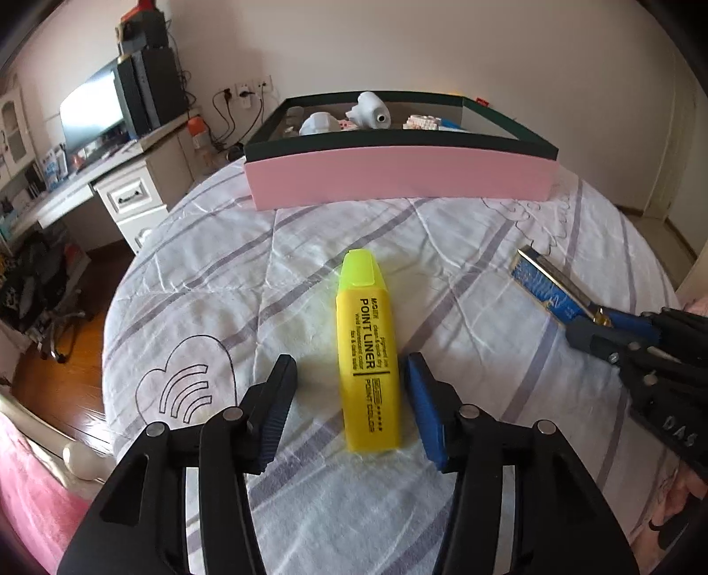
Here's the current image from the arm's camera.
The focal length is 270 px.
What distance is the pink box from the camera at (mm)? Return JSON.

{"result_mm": 197}

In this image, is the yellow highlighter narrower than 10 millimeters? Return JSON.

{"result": false}

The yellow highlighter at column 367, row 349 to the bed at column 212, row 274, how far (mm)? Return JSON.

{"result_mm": 116}

